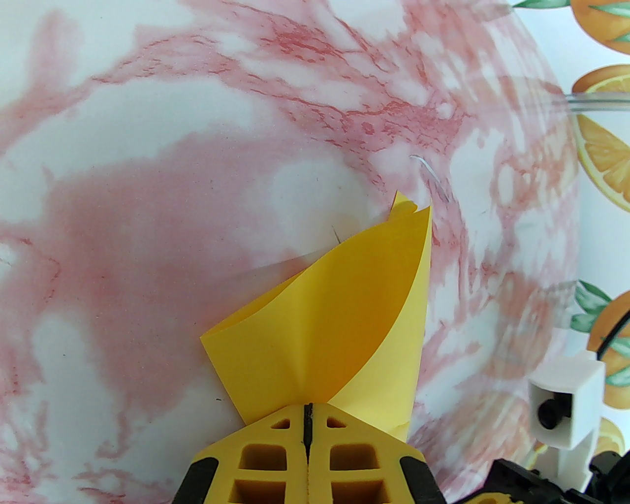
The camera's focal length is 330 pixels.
Operator: need distance the half-folded paper at (334, 320) to point (578, 264)
Robot: Somewhere around 626 millimeters.
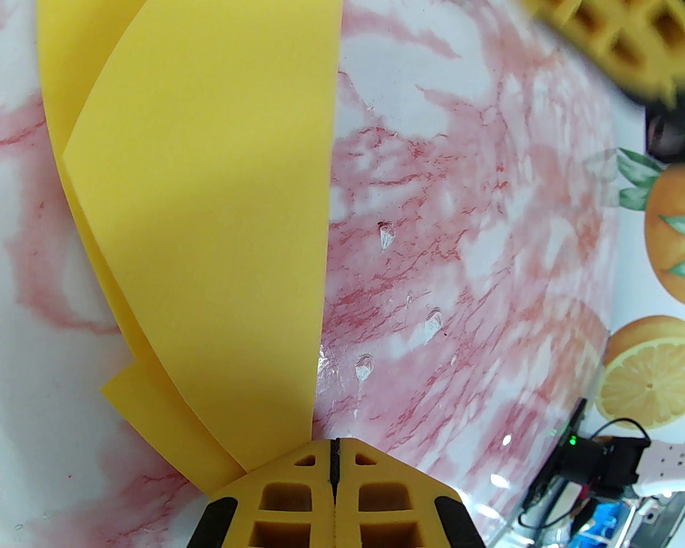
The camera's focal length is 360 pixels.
Operator: need distance point (169, 424) to the curved layers at (213, 213)
Robot: Somewhere around 43 millimeters.
